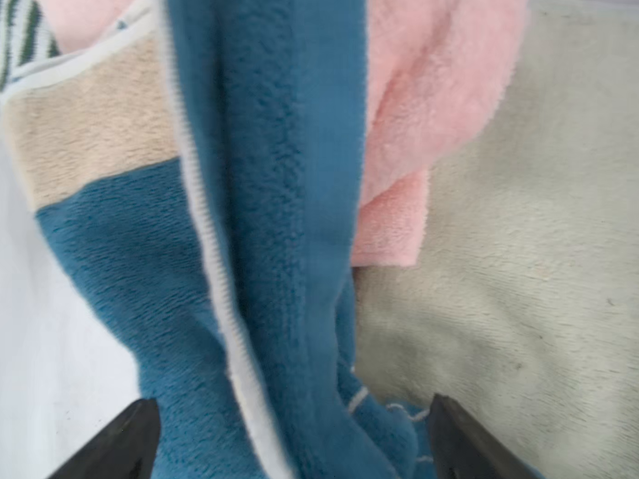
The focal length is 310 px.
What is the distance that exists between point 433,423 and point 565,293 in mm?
93

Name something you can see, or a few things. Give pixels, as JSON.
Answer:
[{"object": "folded towel", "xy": [278, 204]}]

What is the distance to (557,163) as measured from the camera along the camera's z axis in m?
0.138

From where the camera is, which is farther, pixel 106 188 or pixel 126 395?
pixel 126 395

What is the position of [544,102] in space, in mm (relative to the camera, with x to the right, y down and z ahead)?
(94, -54, 138)

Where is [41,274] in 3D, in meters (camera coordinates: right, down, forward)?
(-0.205, 0.024, 0.211)

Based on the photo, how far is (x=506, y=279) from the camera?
15.0 centimetres

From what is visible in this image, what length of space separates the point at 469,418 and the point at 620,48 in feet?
0.490

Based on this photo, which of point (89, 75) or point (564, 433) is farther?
point (564, 433)

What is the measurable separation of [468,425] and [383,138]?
0.279 ft

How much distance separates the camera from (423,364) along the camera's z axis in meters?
0.166

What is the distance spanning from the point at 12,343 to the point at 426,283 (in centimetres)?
31.1

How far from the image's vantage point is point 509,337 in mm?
154

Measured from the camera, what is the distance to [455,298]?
15.6 centimetres

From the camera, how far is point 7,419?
0.785ft

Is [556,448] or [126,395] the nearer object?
[556,448]

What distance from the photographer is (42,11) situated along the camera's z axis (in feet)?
0.474

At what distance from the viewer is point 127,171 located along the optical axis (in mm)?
115
